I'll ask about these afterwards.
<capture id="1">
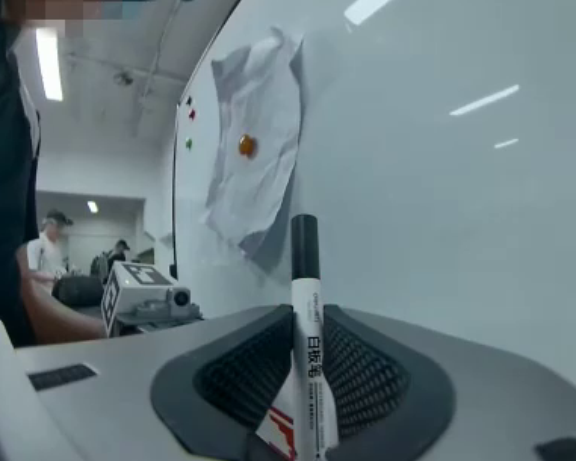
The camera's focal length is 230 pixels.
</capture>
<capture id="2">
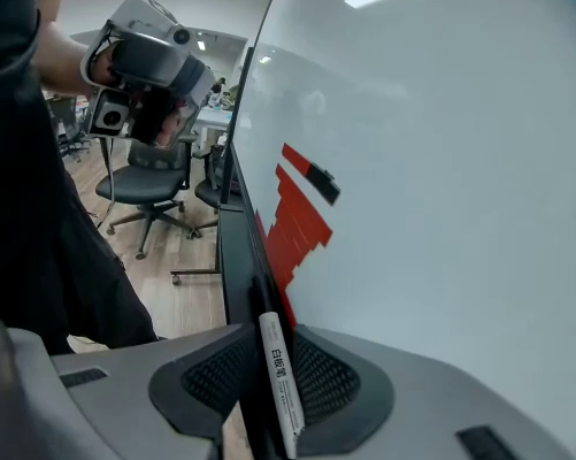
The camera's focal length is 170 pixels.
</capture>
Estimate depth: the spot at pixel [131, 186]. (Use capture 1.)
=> 348.7 centimeters
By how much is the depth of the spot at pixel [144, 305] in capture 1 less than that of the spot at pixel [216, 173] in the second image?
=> 92.8 centimeters
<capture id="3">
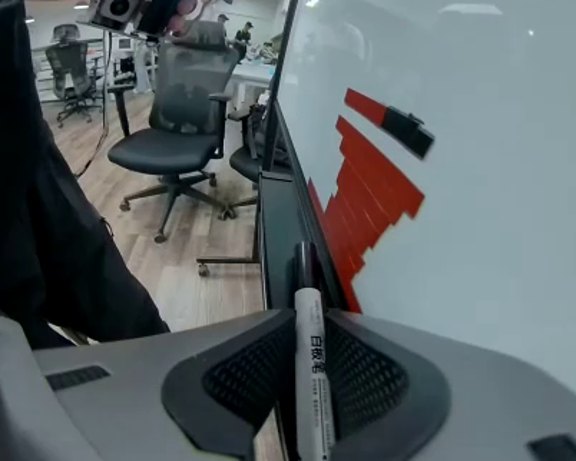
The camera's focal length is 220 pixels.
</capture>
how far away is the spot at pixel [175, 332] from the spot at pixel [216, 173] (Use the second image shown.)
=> 106.3 centimeters
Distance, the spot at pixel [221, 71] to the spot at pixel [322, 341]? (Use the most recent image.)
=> 142.7 centimeters
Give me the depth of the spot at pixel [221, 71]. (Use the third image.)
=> 106.2 centimeters
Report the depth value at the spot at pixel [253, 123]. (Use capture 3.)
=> 125.3 centimeters
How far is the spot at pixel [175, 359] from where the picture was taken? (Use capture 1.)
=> 6.4 centimeters
